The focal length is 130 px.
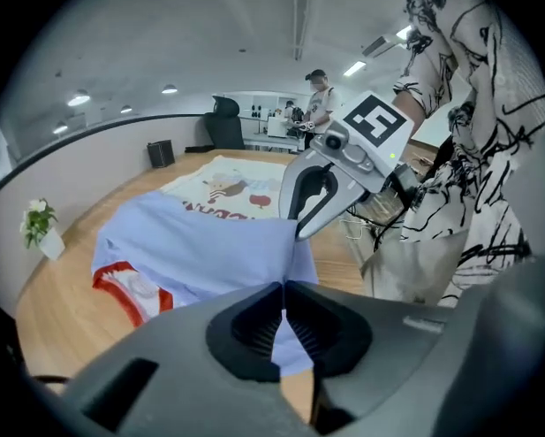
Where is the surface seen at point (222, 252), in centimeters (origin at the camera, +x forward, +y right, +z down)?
(17.5, -6.9, 4.7)

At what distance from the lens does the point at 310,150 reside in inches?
6.16

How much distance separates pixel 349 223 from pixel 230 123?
5.634 feet

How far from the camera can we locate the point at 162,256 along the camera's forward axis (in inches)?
6.39

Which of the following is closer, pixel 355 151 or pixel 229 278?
pixel 355 151

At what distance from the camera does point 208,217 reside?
228 mm

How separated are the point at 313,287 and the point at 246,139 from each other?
171.0 cm

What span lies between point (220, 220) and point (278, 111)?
6.799ft

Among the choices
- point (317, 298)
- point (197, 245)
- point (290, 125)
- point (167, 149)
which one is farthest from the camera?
point (290, 125)

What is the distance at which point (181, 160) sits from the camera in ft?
1.99

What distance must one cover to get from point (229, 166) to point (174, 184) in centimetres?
22.5

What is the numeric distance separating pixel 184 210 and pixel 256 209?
0.502ft

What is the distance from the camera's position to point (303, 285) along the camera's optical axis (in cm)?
9.6

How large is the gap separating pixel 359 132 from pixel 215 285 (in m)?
0.24

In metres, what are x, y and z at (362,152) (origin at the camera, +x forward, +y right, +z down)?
(0.120, 0.099, -0.073)

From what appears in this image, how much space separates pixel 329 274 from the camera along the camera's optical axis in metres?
0.18

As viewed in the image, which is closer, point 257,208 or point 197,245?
point 197,245

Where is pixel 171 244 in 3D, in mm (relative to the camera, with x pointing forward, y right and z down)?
(177, -155, 40)

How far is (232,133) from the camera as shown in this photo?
106.2 cm

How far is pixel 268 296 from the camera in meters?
0.09

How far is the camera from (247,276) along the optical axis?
156 millimetres

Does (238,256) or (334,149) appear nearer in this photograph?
(334,149)

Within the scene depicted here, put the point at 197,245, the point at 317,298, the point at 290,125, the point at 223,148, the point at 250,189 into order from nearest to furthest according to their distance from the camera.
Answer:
the point at 317,298
the point at 197,245
the point at 250,189
the point at 223,148
the point at 290,125
